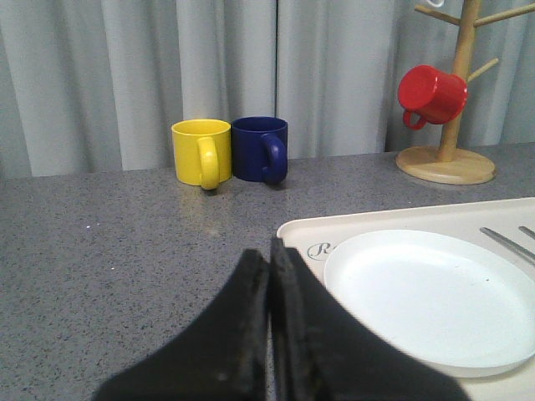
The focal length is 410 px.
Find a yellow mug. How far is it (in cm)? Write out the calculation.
Location: (201, 141)
Edges: (174, 155), (230, 153)
Span in pixels = √((230 - 174)² + (155 - 153)²) = 56 px
True span ≈ 8.2 cm
Distance = focal length · true span / span in pixels = 410 · 8.2 / 56 = 60.0 cm
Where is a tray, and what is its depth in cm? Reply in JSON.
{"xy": [314, 237], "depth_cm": 47.6}
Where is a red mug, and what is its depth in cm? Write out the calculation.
Location: (431, 93)
Edges: (426, 65), (439, 124)
Span in pixels = √((439 - 426)² + (124 - 65)²) = 60 px
True span ≈ 8.8 cm
Distance = focal length · true span / span in pixels = 410 · 8.8 / 60 = 60.1 cm
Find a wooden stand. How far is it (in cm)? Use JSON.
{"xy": [448, 164], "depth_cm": 65.4}
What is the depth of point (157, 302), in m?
0.375
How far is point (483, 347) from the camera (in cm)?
32.3
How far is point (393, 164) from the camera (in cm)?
69.2
